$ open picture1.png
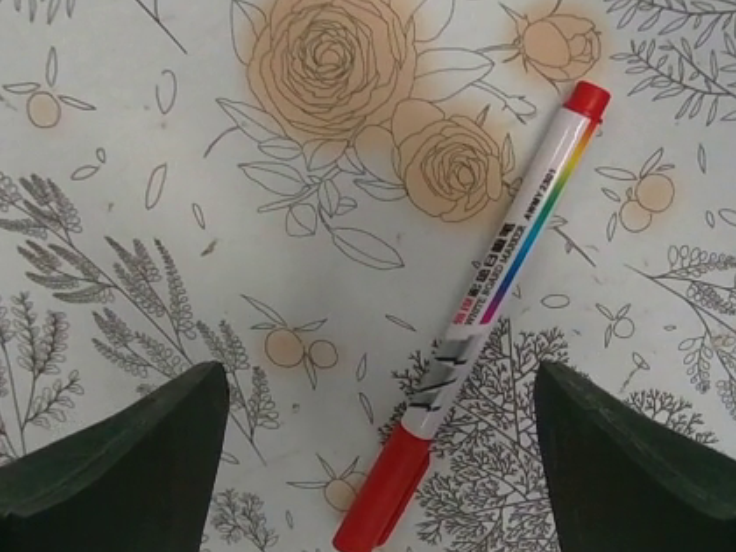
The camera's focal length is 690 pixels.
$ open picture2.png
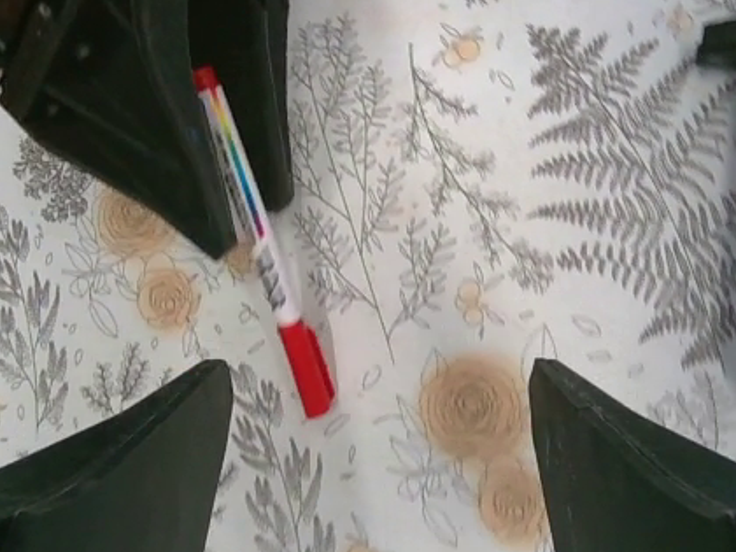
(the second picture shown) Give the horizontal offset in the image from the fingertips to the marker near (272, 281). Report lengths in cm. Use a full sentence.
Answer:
The sideways correction needed to align the end effector with the marker near (272, 281) is 4.4 cm left.
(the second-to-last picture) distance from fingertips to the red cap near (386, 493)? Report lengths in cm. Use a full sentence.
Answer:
The red cap near (386, 493) is located 5.5 cm from the end effector's fingertips.
